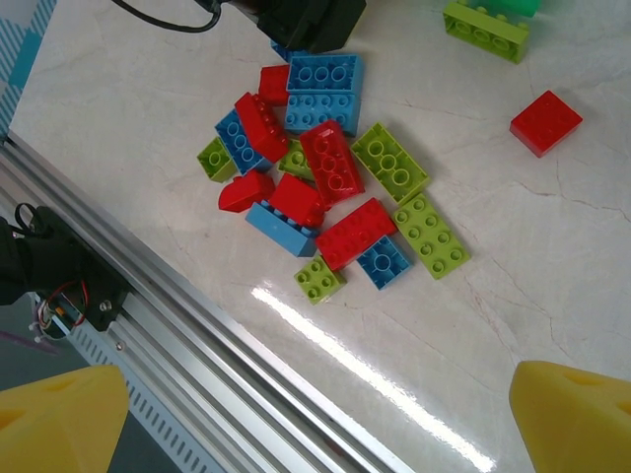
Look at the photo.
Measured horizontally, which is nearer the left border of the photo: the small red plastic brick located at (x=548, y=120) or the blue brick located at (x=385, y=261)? the blue brick
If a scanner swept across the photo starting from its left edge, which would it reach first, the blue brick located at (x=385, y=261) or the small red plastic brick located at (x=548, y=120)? the blue brick
